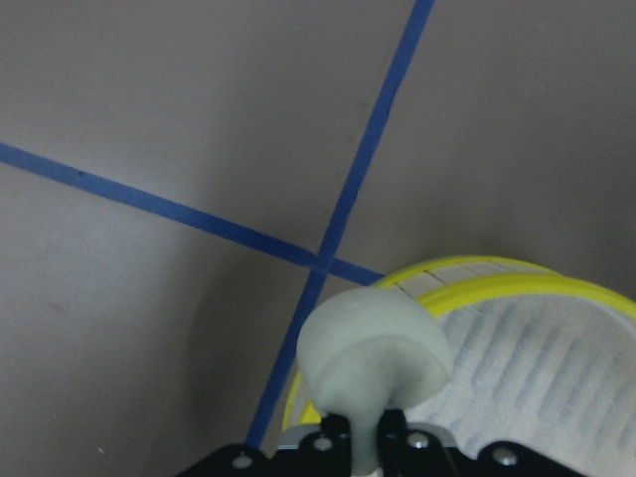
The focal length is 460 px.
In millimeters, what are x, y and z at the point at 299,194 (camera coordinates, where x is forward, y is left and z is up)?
(262, 13, 25)

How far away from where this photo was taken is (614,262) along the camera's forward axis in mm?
280

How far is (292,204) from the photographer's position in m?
0.263

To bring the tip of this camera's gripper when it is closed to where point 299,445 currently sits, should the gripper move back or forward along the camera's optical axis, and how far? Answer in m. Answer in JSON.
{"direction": "back", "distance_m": 0.046}

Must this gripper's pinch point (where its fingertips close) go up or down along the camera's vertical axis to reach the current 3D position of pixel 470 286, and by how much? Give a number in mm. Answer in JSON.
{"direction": "up", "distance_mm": 35}

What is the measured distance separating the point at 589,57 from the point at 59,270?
0.328 metres

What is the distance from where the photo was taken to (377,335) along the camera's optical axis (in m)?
0.161

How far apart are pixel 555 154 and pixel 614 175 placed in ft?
0.131

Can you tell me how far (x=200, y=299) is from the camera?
264 mm

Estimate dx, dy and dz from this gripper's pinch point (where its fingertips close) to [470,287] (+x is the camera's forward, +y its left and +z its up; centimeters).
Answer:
(5.6, -5.8, 3.5)

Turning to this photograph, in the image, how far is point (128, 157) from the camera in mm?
253

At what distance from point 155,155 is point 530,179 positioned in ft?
0.709

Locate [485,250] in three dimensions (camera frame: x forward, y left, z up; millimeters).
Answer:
(274, -97, -8)

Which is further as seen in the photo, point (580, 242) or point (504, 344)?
point (580, 242)

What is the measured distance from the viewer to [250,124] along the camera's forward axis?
0.256 meters

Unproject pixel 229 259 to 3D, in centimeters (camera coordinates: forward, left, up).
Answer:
(26.3, 5.3, -1.3)

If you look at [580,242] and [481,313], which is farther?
[580,242]

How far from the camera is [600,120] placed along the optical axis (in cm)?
27.1

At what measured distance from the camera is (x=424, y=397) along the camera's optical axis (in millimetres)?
173

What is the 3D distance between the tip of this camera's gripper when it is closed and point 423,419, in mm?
112

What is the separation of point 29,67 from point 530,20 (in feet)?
0.913

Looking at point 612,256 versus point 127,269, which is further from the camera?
point 612,256

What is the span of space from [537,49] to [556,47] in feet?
0.039

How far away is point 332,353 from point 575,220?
19.6 cm

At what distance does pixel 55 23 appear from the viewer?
24.3 cm
